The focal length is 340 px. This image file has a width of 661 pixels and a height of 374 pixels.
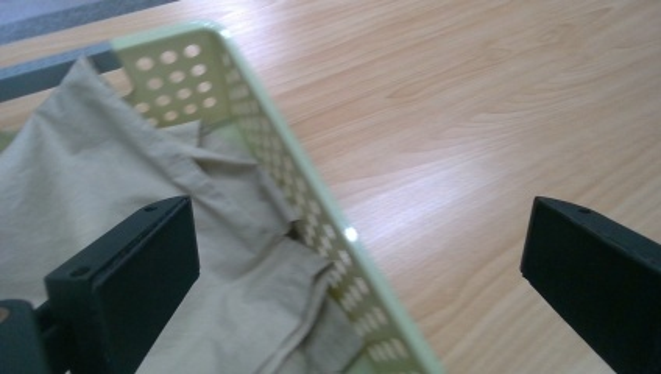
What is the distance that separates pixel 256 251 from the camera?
0.737ft

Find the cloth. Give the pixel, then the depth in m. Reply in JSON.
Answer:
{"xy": [94, 195], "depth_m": 0.220}

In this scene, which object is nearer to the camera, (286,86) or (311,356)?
(311,356)

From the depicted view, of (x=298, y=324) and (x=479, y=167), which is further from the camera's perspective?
(x=479, y=167)

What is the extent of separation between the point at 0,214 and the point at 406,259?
260mm

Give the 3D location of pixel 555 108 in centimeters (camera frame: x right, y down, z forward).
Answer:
(21.2, -7.5, 31.7)

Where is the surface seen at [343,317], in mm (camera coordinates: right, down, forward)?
(8, 82, 214)

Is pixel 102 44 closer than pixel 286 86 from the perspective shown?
Yes

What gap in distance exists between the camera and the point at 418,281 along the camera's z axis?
23.0 cm

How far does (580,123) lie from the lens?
1.016 feet

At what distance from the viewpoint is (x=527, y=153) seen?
28.8 centimetres

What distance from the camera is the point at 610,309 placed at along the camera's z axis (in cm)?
6.7

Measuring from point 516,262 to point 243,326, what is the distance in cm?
19.3

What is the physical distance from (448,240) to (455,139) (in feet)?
0.31

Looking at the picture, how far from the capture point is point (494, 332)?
21.8 centimetres

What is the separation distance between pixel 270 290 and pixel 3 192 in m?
0.18

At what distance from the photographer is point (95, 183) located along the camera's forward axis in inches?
8.76

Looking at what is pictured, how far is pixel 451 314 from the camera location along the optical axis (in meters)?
0.22
